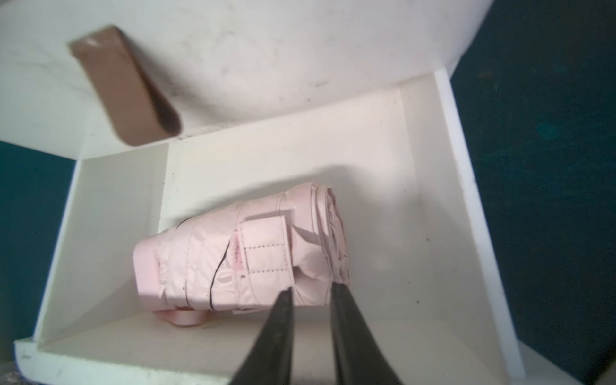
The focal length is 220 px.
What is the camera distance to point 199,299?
128 mm

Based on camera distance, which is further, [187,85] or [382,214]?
[382,214]

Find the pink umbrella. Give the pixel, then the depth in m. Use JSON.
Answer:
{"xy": [233, 260], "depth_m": 0.123}

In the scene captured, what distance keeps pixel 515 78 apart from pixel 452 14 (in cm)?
12.8

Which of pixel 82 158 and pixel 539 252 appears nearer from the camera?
pixel 539 252

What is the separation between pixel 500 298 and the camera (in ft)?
0.273

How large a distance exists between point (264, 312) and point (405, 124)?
0.173m

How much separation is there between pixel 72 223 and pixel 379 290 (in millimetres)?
216

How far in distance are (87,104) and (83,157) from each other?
0.276 feet

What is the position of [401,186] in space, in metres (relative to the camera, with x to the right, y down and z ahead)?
(0.069, 0.003, 0.160)

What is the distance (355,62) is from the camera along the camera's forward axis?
9.3cm

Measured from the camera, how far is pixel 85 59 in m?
0.074

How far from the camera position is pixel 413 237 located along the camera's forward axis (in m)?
0.151

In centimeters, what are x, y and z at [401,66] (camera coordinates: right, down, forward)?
(4.3, -5.0, 9.9)

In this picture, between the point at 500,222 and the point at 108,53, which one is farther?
the point at 500,222

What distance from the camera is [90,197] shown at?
0.159 meters

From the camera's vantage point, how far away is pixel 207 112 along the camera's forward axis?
0.113 meters

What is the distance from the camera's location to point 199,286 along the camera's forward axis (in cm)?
12.9
